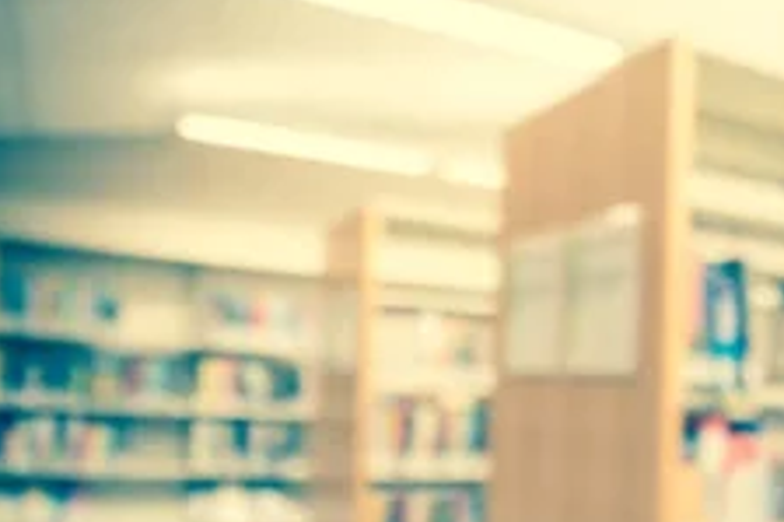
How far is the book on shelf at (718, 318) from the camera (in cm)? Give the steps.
Endpoints: (724, 259), (724, 391)
Physical span ≈ 26.3 cm
Span in the image = 391 - 259 = 132 px
Focal length ≈ 870 px
Distance from the camera = focal length × physical span / span in the image = 870 × 26.3 / 132 = 173.3 cm
